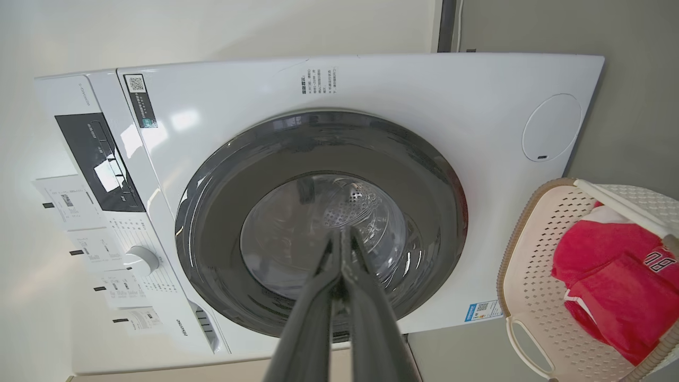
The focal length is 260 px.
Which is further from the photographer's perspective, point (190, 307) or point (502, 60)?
point (190, 307)

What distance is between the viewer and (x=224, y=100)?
0.34 meters

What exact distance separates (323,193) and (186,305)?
39.2 cm

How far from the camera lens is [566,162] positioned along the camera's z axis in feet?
1.36

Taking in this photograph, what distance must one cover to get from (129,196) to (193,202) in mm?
146

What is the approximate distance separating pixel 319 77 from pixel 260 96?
0.08 metres

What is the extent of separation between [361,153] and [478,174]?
20.4 centimetres

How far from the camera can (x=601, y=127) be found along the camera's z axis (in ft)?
1.21

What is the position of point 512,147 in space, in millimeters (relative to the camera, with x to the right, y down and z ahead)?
(266, -66, 393)

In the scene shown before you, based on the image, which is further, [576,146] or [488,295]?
[488,295]

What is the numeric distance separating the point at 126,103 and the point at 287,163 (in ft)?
0.76

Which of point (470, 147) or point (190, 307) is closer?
point (470, 147)

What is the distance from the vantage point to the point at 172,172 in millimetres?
390

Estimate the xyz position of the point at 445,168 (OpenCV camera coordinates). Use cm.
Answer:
(14.8, -3.0, 36.1)

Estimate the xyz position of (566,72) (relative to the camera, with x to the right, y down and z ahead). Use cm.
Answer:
(31.0, -16.0, 34.2)

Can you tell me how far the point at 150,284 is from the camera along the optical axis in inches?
20.02

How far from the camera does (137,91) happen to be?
1.084 feet

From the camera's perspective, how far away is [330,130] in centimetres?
32.2

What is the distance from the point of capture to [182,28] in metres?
0.56

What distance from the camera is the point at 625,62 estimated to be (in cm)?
32.0

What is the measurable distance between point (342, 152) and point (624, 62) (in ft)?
1.29
